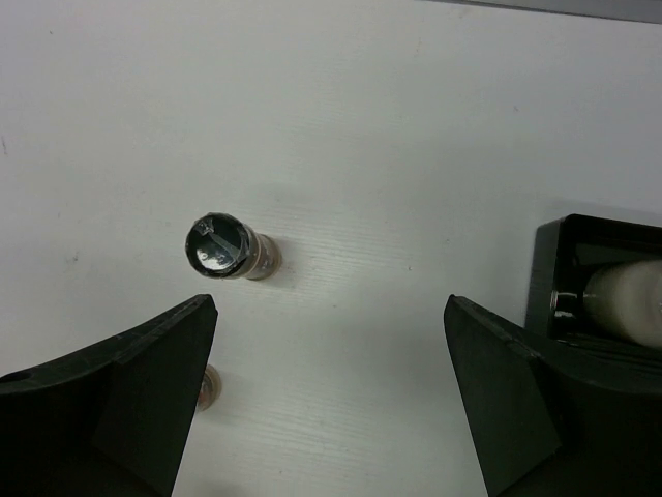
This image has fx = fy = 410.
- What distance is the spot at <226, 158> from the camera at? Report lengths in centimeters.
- Approximately 36.4 centimeters
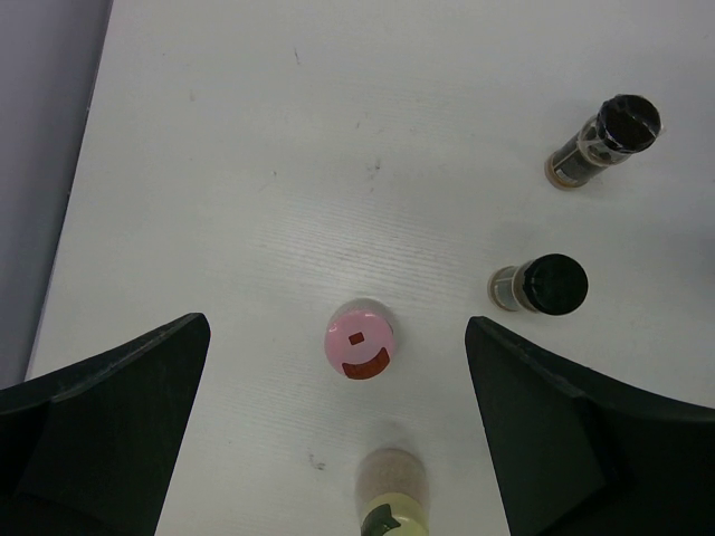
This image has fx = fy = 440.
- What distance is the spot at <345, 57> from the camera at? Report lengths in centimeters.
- Approximately 41.0 centimeters
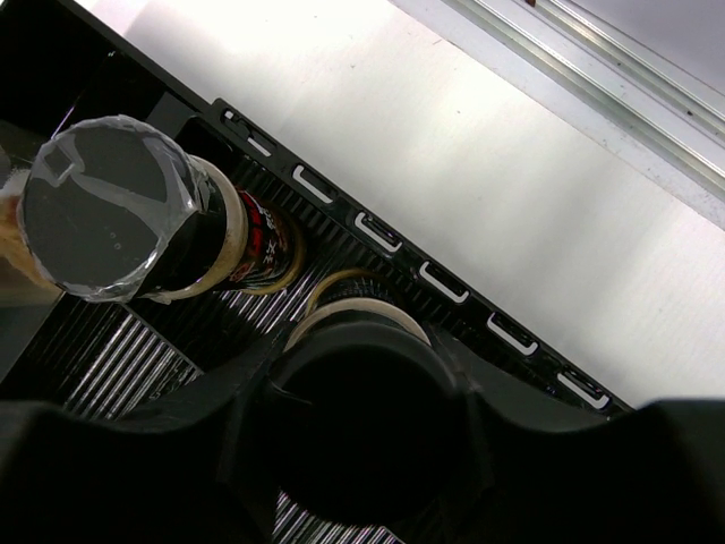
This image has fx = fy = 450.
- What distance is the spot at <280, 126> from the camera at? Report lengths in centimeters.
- Approximately 20.5 centimeters
